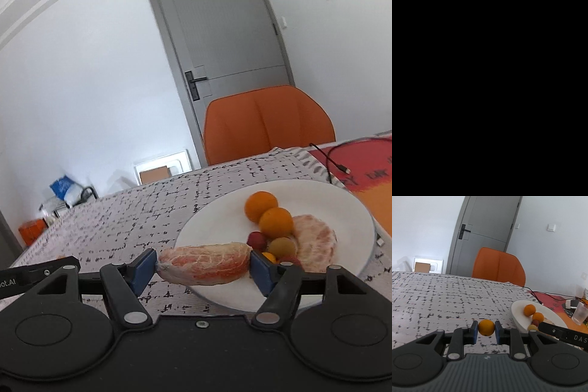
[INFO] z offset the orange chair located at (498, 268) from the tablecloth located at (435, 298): 57 cm.
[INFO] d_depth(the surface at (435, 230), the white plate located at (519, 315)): 93 cm.
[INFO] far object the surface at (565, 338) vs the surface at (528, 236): The surface at (528, 236).
